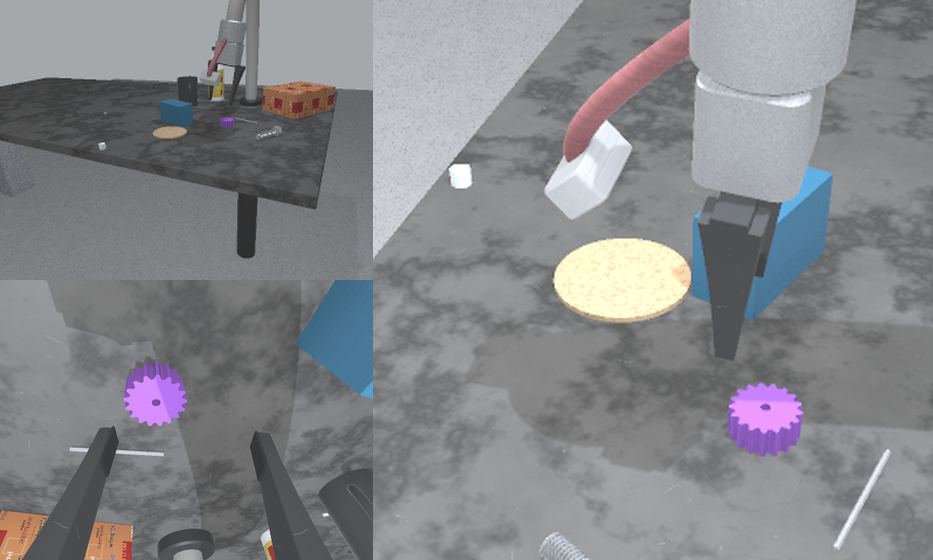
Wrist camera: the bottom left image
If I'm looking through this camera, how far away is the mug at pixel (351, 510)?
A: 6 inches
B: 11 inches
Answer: B: 11 inches
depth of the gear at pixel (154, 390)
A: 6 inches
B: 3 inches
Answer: A: 6 inches
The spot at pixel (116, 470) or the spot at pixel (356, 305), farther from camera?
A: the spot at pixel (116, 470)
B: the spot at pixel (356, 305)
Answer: A: the spot at pixel (116, 470)
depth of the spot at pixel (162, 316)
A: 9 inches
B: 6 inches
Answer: B: 6 inches
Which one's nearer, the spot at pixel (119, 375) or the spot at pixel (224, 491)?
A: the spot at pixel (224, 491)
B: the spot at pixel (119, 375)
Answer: B: the spot at pixel (119, 375)
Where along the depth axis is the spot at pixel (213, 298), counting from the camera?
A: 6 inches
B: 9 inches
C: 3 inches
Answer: A: 6 inches
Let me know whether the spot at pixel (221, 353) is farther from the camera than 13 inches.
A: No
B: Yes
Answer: A: No
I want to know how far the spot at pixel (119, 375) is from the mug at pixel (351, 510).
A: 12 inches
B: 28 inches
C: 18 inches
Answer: A: 12 inches
